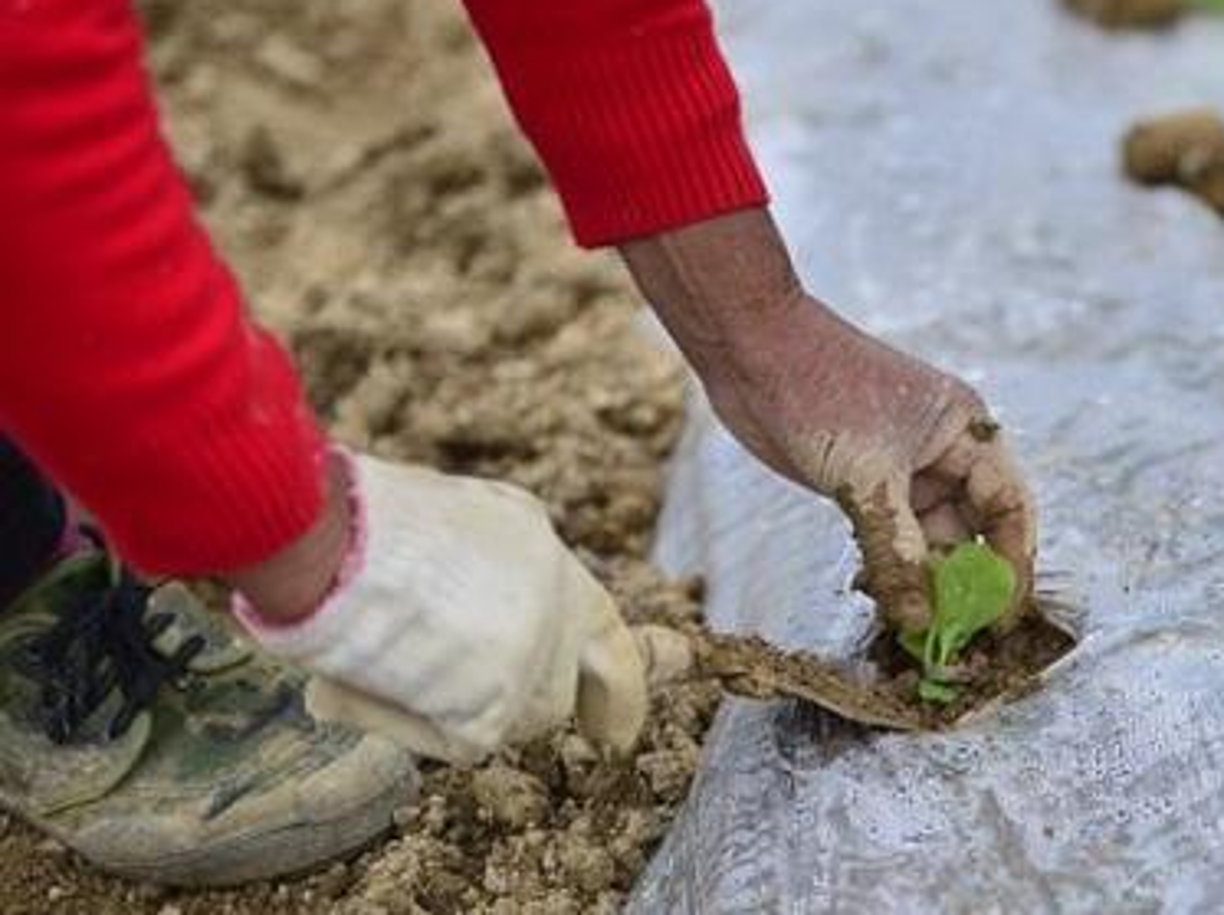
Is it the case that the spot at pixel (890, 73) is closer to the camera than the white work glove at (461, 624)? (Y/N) N
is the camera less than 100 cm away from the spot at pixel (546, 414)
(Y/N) N
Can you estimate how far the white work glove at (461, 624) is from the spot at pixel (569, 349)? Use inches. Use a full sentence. A string stretched from the spot at pixel (569, 349) to the white work glove at (461, 624) would measure 24.7 in.
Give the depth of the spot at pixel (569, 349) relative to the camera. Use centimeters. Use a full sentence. The distance from the camera to the spot at pixel (569, 349) is 189.2 cm.
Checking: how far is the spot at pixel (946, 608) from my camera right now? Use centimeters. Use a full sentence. The spot at pixel (946, 608) has a depth from the camera of 142.6 cm.
